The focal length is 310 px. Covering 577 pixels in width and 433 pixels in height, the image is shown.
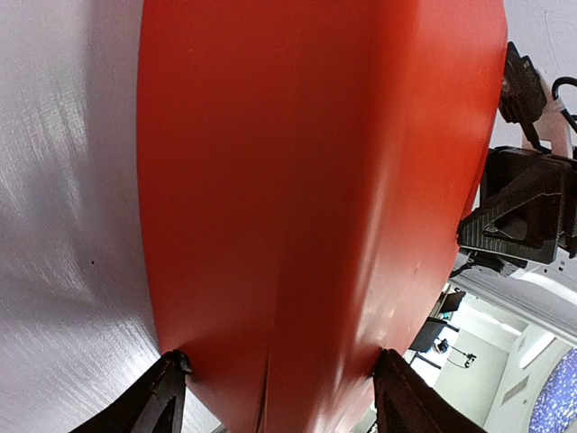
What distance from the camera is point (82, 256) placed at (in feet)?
0.23

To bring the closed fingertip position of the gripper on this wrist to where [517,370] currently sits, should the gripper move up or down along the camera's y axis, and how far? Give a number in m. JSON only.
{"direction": "down", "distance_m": 2.373}

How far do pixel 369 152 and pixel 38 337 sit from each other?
0.318ft

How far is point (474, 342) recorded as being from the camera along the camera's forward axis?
12.935ft

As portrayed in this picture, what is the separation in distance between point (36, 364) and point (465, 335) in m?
5.42

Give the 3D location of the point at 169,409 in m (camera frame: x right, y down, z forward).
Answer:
(-0.033, 0.060, 0.075)

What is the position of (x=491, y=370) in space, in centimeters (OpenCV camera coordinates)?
(330.1, 247.6, 354.5)

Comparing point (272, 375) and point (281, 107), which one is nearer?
point (281, 107)

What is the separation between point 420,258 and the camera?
88 millimetres

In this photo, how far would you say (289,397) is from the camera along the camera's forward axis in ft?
0.22

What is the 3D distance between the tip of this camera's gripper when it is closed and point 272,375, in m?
0.03

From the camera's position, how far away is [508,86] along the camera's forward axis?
15.5 cm

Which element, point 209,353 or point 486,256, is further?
point 486,256

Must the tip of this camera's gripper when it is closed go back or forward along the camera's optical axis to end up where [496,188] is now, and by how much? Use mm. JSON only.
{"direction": "forward", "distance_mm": 113}

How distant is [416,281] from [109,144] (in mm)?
100

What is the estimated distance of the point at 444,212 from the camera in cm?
9.8

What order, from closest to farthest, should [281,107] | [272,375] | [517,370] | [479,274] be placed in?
1. [281,107]
2. [272,375]
3. [479,274]
4. [517,370]

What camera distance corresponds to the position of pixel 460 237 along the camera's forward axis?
0.16 metres

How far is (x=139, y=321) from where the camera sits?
0.09 metres

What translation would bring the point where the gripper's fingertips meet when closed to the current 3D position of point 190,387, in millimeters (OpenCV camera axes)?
(-33, 13, 5)

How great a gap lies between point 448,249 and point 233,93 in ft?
0.46

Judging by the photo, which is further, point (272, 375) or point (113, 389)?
point (113, 389)

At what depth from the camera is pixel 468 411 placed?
3.30 meters

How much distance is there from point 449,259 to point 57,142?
0.19m

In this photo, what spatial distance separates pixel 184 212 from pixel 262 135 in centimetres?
2.8

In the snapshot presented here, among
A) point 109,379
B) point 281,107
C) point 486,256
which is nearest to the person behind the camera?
point 281,107

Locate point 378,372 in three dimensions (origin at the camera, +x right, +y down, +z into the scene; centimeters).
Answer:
(3.1, 5.1, 8.5)
